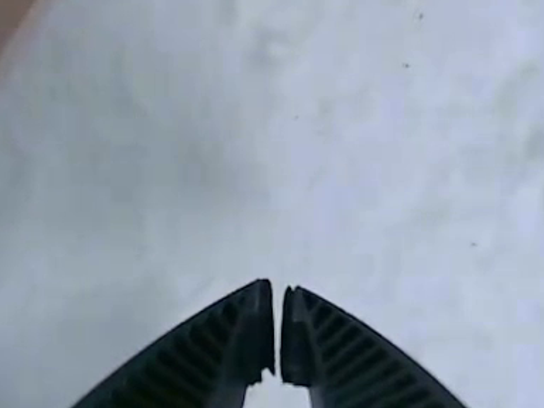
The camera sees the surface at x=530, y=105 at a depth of 0.163 meters.
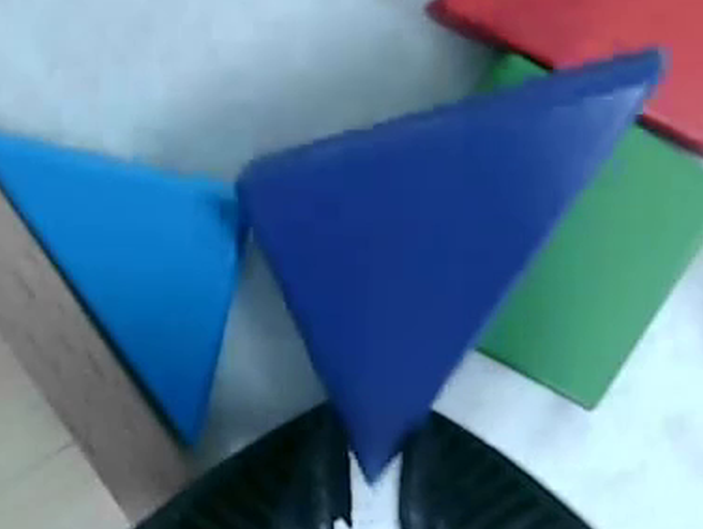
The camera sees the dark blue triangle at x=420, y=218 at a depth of 0.096 meters.
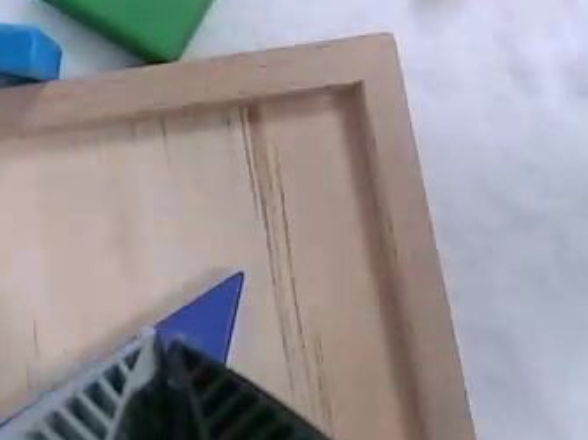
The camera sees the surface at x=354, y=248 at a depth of 0.181 meters.
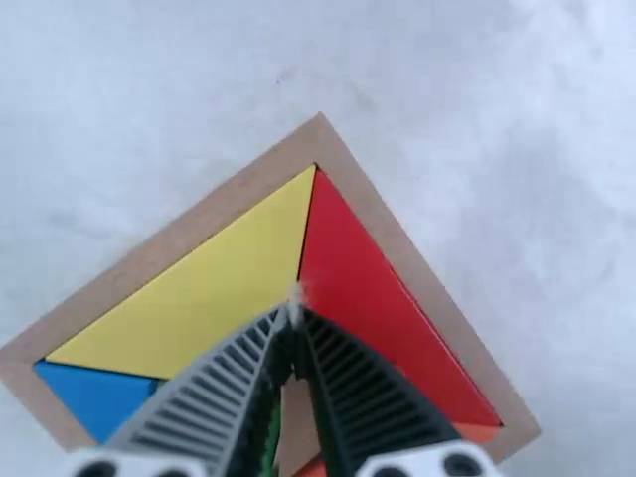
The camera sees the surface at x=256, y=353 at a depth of 0.105 meters.
